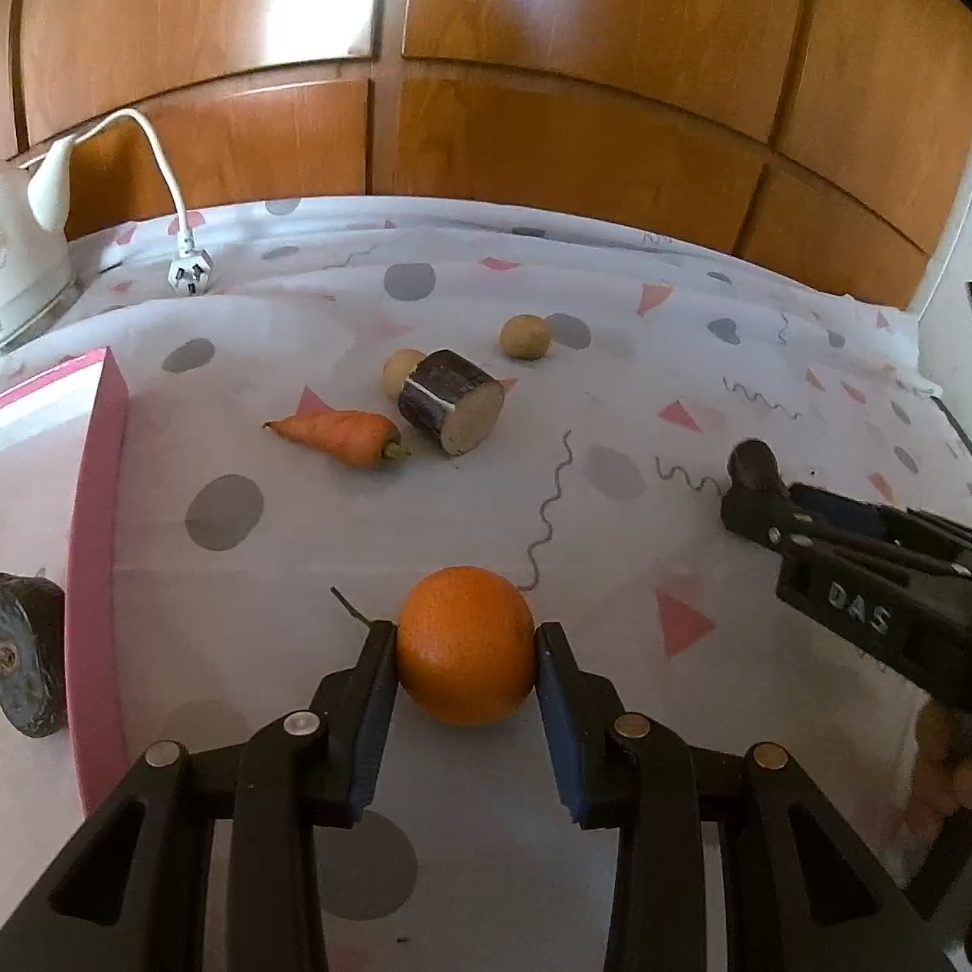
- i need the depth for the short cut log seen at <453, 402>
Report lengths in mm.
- About 164 millimetres.
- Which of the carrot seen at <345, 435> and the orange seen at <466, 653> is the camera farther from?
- It would be the carrot.
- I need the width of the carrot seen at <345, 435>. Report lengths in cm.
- It's about 1.9 centimetres across.
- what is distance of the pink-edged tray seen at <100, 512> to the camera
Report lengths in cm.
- It's roughly 12.5 centimetres from the lens.
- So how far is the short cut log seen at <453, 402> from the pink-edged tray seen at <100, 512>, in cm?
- Around 13.1 centimetres.
